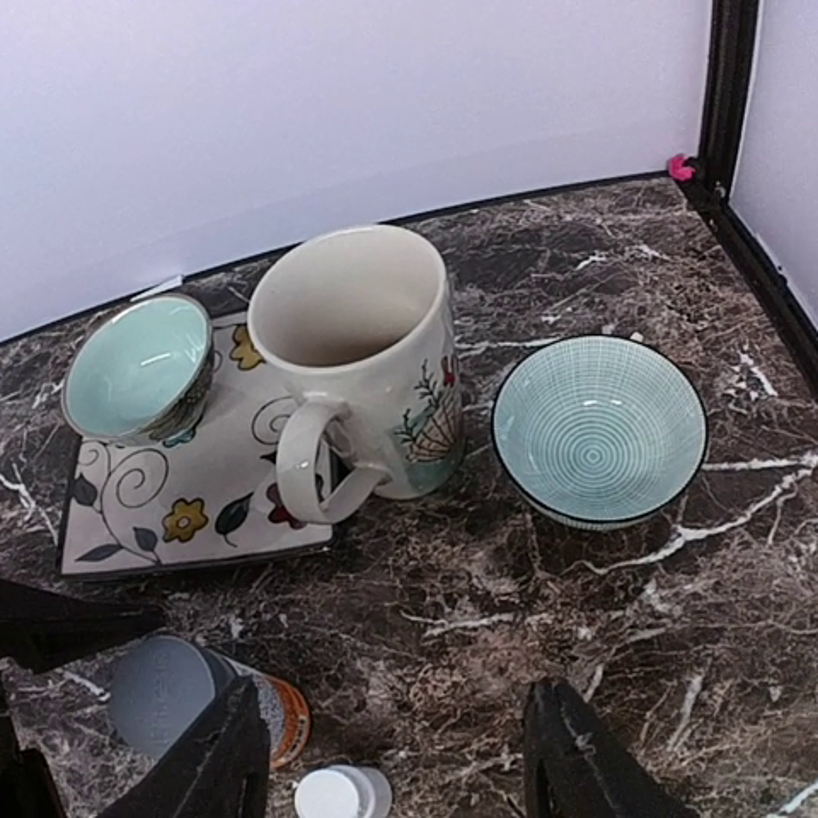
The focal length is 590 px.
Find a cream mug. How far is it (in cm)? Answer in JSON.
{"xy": [350, 319], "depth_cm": 30.7}
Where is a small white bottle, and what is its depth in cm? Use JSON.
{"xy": [341, 791], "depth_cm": 21.0}
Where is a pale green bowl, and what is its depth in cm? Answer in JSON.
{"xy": [600, 426], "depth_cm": 32.8}
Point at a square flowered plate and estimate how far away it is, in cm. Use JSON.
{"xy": [191, 501], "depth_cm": 36.6}
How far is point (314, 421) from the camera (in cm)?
23.6
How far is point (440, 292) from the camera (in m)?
0.24
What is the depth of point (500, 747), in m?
0.26
